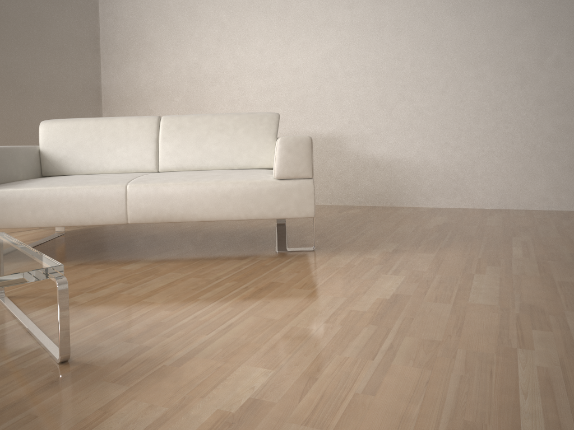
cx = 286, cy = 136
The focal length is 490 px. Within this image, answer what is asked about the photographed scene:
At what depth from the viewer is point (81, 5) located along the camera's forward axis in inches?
196

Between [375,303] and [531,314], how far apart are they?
1.56ft

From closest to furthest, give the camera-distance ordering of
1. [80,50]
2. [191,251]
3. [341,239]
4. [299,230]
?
[191,251] → [341,239] → [299,230] → [80,50]

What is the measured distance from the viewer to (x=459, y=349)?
1272 millimetres

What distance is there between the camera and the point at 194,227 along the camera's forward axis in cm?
328

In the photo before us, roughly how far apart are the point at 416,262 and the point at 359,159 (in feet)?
6.26

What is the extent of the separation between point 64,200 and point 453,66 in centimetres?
285

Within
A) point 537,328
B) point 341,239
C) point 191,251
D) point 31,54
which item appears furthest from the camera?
point 31,54

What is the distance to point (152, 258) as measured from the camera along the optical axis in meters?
2.40

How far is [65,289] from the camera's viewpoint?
127 cm

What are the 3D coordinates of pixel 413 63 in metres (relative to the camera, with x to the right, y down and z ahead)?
(0.99, -0.57, 3.86)

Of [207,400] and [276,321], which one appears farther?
[276,321]

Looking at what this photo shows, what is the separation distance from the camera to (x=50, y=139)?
9.63ft

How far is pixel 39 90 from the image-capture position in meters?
4.49

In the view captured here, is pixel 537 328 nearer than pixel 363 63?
Yes

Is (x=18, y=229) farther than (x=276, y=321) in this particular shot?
Yes

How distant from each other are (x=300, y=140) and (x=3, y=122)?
3.08 meters

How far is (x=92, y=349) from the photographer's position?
135cm

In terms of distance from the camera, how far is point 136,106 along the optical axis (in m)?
4.99

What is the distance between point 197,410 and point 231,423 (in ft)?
0.30

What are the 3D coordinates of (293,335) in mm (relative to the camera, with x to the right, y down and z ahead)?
(18, 569, 1401)

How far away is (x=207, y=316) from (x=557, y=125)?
2.94 m

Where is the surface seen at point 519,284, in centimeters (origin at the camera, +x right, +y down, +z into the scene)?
(86, 54, 180)
